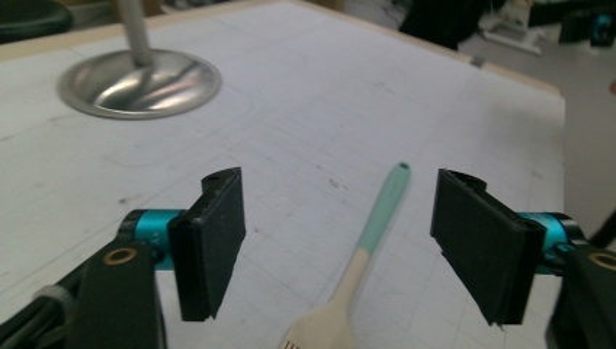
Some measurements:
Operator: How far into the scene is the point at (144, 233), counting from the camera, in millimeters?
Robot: 76 mm
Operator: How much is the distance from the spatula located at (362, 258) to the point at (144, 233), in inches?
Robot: 5.8 in
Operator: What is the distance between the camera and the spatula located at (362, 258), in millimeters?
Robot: 199 mm
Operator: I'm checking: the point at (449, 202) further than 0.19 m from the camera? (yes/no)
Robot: No
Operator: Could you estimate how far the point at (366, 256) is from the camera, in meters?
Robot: 0.200 m
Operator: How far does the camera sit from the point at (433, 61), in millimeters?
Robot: 475 mm
